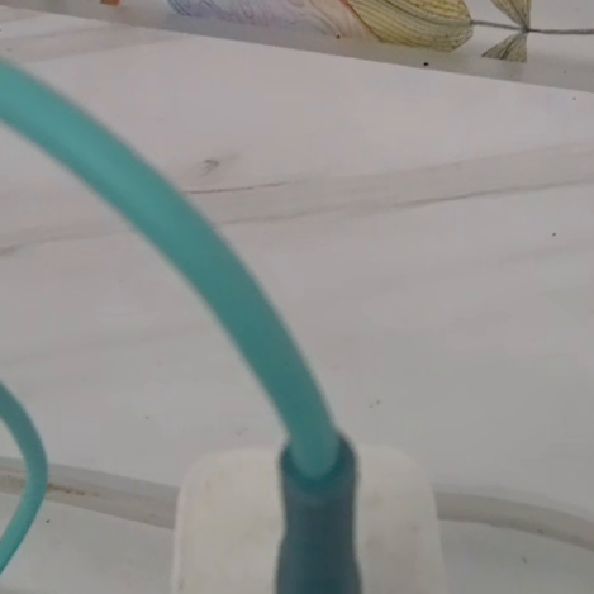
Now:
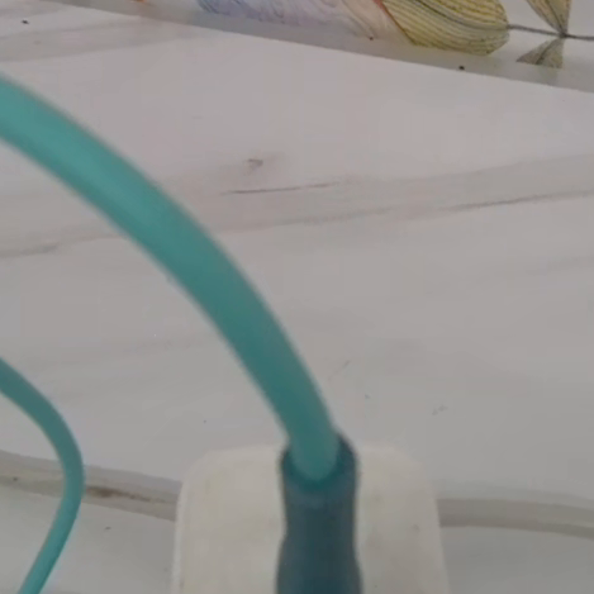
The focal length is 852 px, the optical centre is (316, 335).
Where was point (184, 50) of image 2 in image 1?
[157, 52]
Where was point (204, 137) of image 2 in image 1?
[164, 139]
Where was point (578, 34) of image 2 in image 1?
[540, 28]
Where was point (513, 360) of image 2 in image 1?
[452, 354]
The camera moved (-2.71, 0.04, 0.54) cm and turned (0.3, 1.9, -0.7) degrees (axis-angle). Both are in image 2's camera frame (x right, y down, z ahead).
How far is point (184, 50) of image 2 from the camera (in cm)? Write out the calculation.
Same point in image 1: (157, 52)
Lens distortion: small, but non-square pixels can throw off triangulation
Estimated depth ≈ 36.8 cm
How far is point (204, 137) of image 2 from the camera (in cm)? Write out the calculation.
Same point in image 1: (164, 139)
Lens distortion: small, but non-square pixels can throw off triangulation
Estimated depth ≈ 33.1 cm
